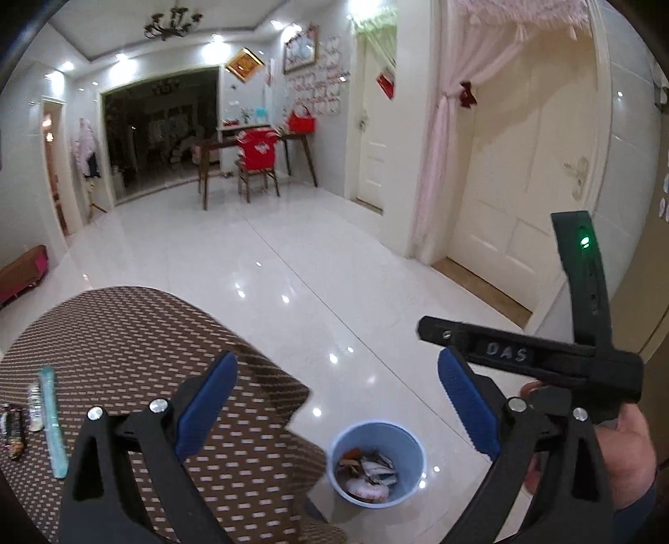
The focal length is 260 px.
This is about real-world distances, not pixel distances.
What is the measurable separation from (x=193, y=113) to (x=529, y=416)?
547.7 cm

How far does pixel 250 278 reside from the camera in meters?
1.533

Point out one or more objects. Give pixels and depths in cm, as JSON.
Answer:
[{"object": "brown dotted cloth", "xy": [138, 335], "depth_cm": 23.0}, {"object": "red cover", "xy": [256, 151], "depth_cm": 240.8}, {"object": "shiny white floor", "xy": [335, 268], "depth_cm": 166.5}]

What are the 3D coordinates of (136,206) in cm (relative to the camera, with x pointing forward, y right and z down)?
(289.7, -301.1, -109.9)

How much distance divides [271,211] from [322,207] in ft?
1.705

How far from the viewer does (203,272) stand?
5.171ft

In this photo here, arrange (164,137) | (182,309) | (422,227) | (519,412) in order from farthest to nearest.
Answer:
1. (164,137)
2. (422,227)
3. (182,309)
4. (519,412)

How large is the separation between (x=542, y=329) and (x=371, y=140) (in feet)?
7.339

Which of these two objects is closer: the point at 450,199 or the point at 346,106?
the point at 450,199

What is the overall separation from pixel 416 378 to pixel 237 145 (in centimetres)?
274.8

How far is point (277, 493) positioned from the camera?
0.129 meters

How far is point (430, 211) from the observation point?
150.3 cm

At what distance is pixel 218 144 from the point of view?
236.1 centimetres

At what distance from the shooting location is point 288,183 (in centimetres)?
334.1

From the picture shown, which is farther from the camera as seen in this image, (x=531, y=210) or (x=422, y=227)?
(x=422, y=227)

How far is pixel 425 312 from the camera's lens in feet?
4.406

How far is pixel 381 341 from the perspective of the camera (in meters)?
1.169

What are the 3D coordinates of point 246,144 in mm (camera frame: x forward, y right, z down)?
(2310, -941, -1408)
